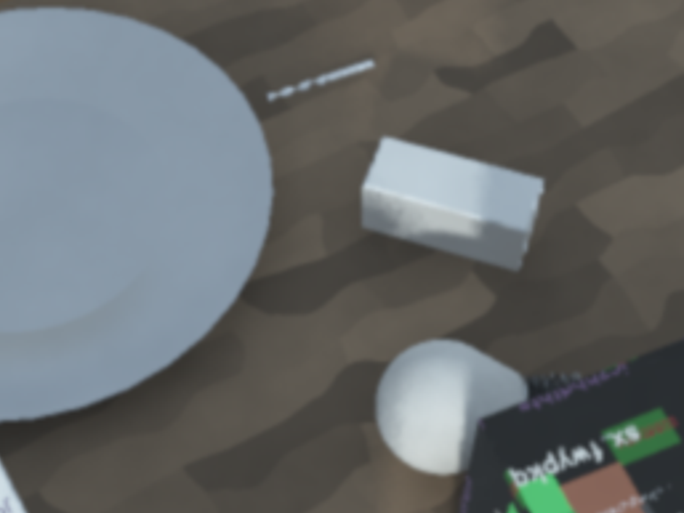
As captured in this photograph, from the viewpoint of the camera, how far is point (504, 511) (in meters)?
0.448

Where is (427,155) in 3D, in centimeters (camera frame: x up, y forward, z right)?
(4.8, 64.7, 4.1)

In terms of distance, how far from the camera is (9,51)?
0.711 m

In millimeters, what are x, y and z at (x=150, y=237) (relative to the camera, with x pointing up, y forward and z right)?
(9, 658, -93)

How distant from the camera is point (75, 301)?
0.639 metres

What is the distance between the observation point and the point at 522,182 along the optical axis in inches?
25.14

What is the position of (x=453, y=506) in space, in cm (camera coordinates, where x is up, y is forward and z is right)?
(-10.8, 59.0, 4.8)

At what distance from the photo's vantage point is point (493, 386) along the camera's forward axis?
0.566 meters

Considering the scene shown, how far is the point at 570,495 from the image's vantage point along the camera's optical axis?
0.426 metres

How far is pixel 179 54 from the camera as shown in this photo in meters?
0.705

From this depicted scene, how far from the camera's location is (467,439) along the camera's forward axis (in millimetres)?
559

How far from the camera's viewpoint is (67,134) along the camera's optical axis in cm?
69.2
